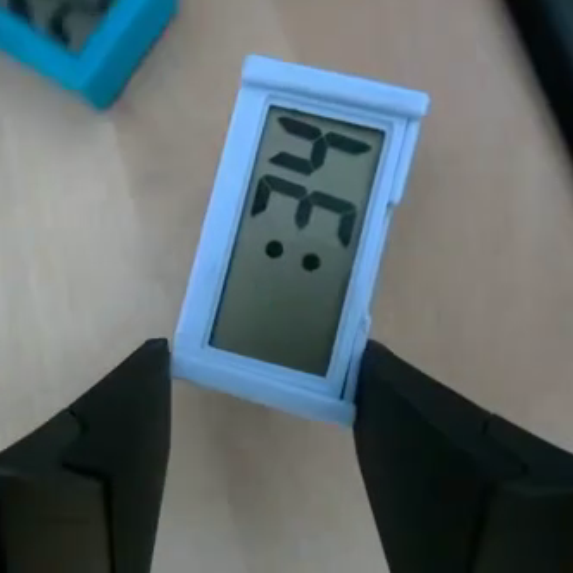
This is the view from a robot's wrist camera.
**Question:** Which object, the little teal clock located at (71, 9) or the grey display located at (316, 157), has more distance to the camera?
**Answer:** The little teal clock.

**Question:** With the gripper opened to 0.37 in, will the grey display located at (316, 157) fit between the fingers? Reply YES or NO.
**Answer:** NO.

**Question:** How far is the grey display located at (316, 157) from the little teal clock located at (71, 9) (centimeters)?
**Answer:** Around 6.8 cm.

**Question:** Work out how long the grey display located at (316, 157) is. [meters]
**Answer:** Around 0.046 m.

